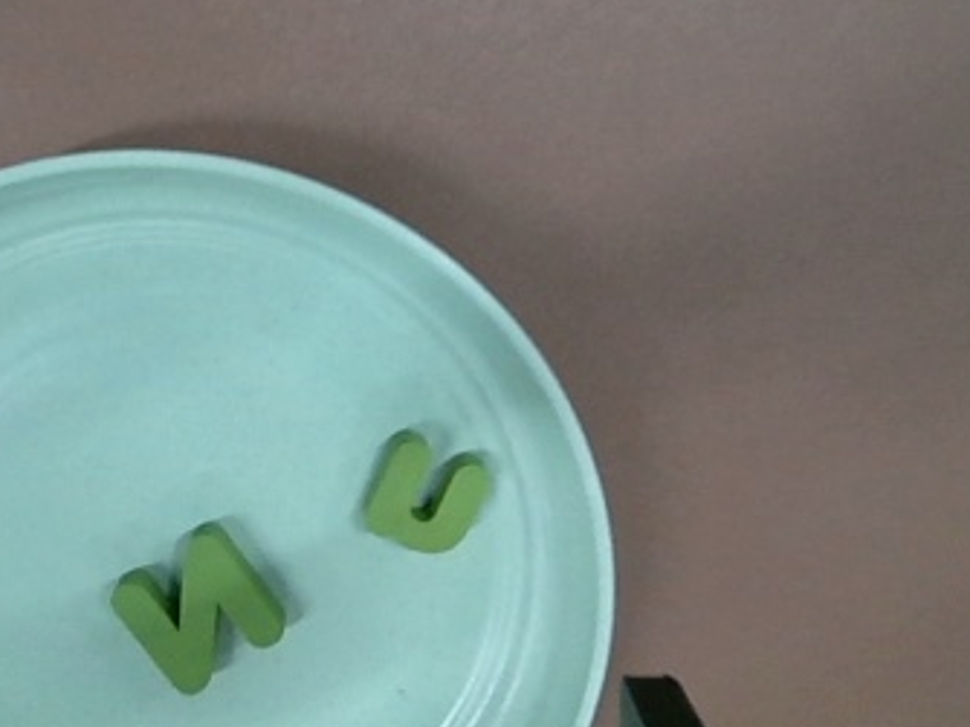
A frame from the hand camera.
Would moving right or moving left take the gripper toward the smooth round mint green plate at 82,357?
Left.
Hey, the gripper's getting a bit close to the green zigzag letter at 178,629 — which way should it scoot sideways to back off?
Right.
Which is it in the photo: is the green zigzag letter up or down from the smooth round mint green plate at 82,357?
Down.
